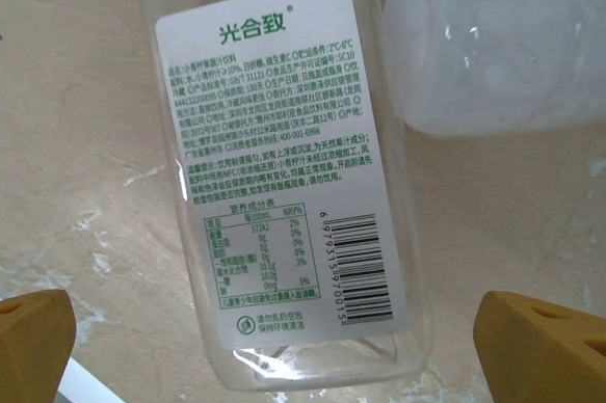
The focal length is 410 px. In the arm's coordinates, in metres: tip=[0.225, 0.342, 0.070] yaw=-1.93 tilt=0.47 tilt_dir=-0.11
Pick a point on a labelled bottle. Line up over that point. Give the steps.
Labelled bottle: at (286, 133)
Where the gripper would land: (281, 289)
Gap right in the picture ≈ 0.002 m
Gap up in the picture ≈ 0.041 m
Picture right, in the arm's axes = (cos(yaw), sin(yaw)) = (cos(-1.93), sin(-1.93)) = (-0.352, -0.936)
Picture up, in the arm's axes = (-sin(yaw), cos(yaw)) = (0.936, -0.352)
Move = gap right × picture right + gap up × picture up = 0.002 × (-0.352, -0.936) + 0.041 × (0.936, -0.352) = (0.038, -0.016) m
Target = tip + move = (0.225, 0.342) + (0.038, -0.016) = (0.263, 0.326) m
Length of the move = √(0.038² + (-0.016)²) = 0.041 m
Already lined up (within 0.02 m)? 0.041 ≥ 0.02, so no
